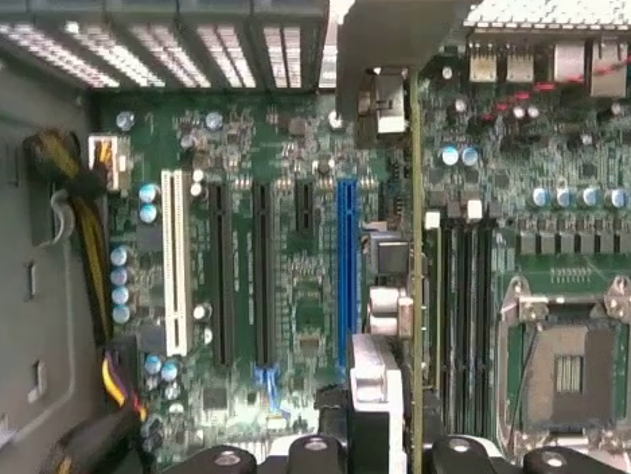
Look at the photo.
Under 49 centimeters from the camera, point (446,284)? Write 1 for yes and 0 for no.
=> 1
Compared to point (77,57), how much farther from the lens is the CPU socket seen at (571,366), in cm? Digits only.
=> 7.1
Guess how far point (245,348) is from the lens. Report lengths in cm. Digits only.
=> 26.4
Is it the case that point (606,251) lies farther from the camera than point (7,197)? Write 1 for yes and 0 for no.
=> 1
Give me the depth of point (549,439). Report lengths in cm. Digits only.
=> 26.8
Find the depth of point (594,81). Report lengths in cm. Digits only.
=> 23.1
